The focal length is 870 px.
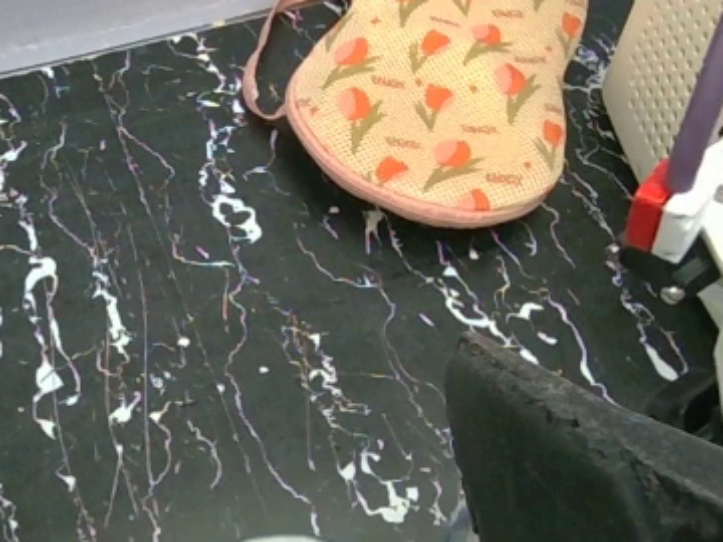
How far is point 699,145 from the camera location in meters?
0.25

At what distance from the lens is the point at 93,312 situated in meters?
0.50

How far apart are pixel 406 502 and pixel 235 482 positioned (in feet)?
0.29

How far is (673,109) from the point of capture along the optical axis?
55.5 centimetres

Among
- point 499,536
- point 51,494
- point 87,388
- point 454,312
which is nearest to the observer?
point 499,536

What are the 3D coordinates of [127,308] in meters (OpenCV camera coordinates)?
(-0.138, 0.022, 0.502)

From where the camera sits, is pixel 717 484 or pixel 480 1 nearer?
pixel 717 484

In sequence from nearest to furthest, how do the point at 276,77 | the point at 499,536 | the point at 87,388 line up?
the point at 499,536 → the point at 87,388 → the point at 276,77

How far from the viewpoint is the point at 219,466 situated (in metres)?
0.46

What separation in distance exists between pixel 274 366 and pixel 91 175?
7.25 inches

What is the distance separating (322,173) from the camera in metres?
0.58

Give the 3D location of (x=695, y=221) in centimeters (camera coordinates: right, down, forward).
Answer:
(8.5, -1.3, 24.3)

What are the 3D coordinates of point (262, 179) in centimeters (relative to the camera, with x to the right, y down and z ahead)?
(-6.7, -6.0, 57.3)

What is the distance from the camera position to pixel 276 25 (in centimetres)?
66.0

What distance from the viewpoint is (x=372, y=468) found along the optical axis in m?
0.47

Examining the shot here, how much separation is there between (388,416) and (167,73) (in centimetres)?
30.2

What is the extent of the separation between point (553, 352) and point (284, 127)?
0.754 feet

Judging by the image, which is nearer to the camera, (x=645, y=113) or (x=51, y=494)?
(x=51, y=494)

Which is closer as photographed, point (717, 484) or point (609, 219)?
point (717, 484)

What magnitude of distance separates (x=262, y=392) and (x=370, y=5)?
289 millimetres

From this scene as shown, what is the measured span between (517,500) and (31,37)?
1.942 ft

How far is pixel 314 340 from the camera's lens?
50.9 cm

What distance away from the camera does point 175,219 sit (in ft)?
1.79
